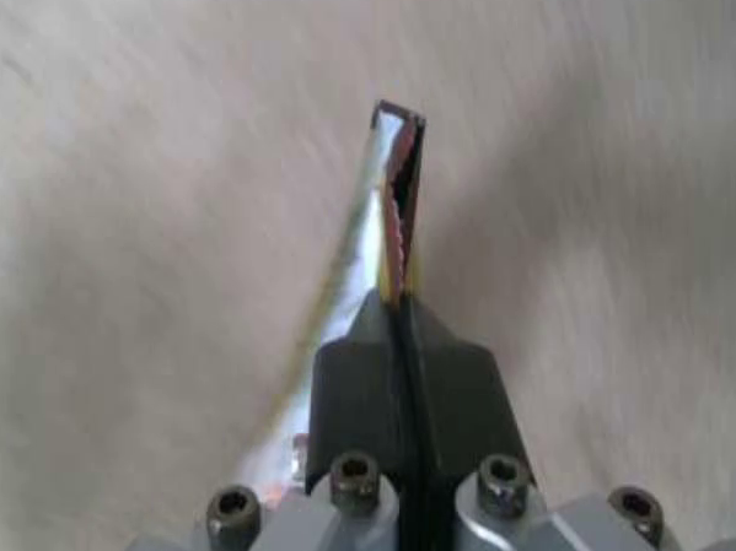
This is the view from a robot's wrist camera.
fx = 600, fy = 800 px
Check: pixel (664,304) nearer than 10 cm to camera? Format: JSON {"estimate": false}
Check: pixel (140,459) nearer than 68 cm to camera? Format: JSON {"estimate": true}
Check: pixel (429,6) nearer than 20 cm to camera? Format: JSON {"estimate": false}
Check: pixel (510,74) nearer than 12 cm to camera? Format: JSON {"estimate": false}
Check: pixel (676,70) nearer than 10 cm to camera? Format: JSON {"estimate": false}
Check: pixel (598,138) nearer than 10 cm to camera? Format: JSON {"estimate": false}
